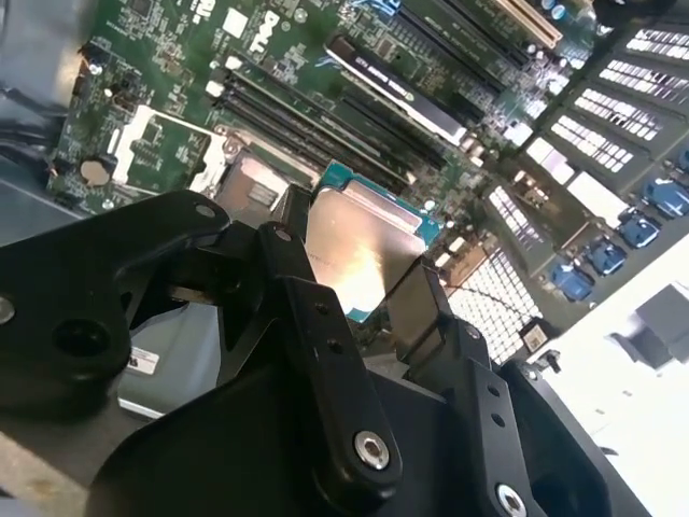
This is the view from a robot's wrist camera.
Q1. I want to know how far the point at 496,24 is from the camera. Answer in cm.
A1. 26.5 centimeters.

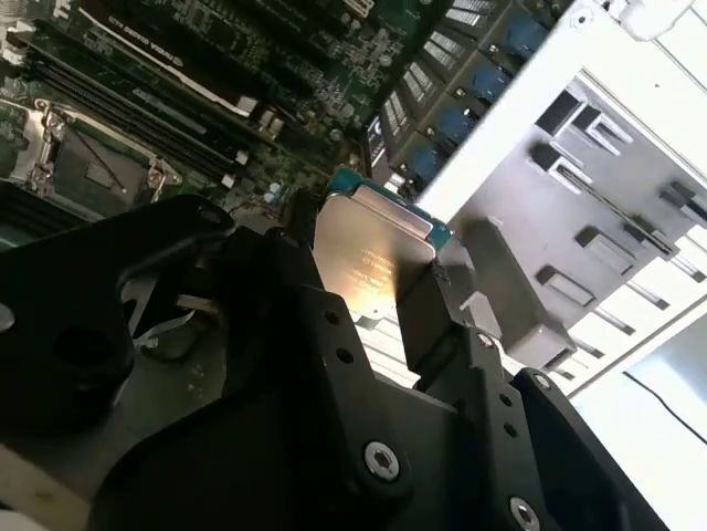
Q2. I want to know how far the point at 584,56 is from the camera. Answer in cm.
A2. 14.1 centimeters.

